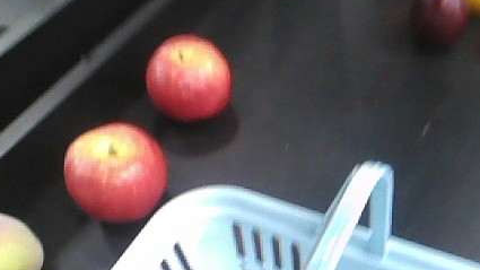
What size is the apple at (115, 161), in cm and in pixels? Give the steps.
Actual size ≈ 10.2 cm
Endpoints: (115, 122), (115, 221)
Size in pixels = 221 - 122 = 99 px
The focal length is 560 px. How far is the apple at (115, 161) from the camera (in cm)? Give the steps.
Depth = focal length · actual size / size in pixels = 560 · 10.2 / 99 = 57.7 cm
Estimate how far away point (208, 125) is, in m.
0.687
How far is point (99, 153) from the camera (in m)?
0.546
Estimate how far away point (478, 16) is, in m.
0.794
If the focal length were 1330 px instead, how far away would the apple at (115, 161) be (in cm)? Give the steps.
Depth = focal length · actual size / size in pixels = 1330 · 10.2 / 99 = 137.0 cm
